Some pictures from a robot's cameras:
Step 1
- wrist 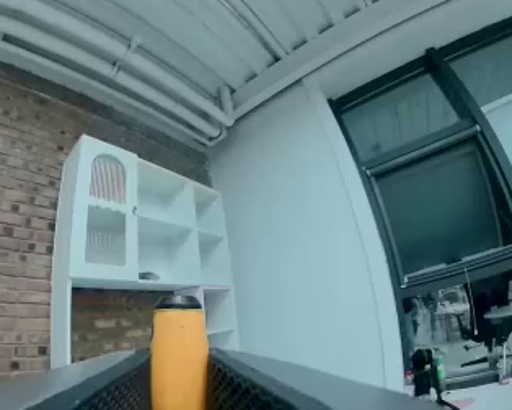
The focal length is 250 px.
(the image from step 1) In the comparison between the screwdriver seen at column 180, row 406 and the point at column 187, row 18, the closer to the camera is the screwdriver seen at column 180, row 406.
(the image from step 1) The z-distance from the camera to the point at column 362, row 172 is 1.81m.
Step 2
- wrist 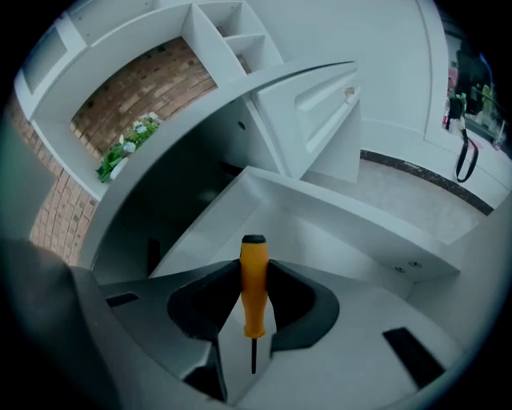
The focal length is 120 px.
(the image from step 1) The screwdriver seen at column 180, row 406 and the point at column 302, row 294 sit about 1.57m from each other.
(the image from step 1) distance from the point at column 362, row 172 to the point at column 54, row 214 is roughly 1.96m
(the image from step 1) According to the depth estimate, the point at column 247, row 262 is 1.79m from the camera.
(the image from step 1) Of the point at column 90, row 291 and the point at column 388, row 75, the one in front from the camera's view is the point at column 90, row 291.
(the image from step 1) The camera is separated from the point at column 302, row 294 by 1.54m.
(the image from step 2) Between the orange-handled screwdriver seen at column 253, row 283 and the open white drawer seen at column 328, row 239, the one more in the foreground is the orange-handled screwdriver.
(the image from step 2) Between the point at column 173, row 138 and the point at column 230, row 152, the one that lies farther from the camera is the point at column 230, row 152.
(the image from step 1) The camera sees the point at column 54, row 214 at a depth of 0.93m.
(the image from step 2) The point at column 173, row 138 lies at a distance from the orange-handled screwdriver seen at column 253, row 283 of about 0.13m.
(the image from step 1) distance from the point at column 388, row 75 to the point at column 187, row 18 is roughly 1.60m
